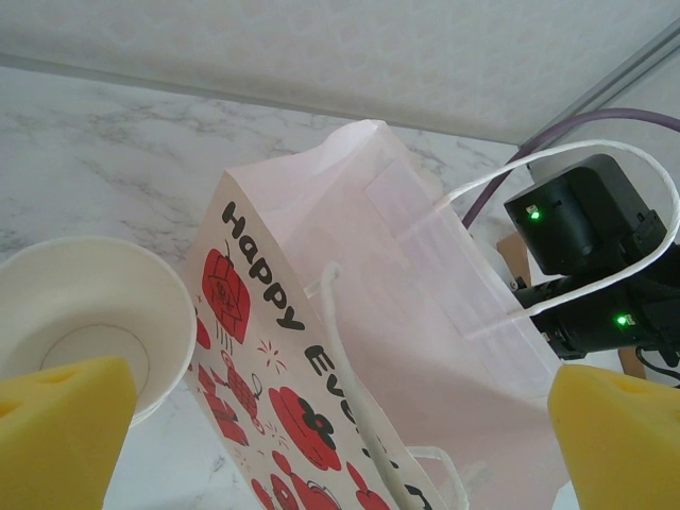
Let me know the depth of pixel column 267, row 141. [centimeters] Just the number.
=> 54.8
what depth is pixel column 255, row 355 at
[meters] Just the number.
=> 0.232
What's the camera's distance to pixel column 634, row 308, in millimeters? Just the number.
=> 254
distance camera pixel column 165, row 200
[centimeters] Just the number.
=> 45.0
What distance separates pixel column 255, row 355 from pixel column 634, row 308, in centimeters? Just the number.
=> 23.1
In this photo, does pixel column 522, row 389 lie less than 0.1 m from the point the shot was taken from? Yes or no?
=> no
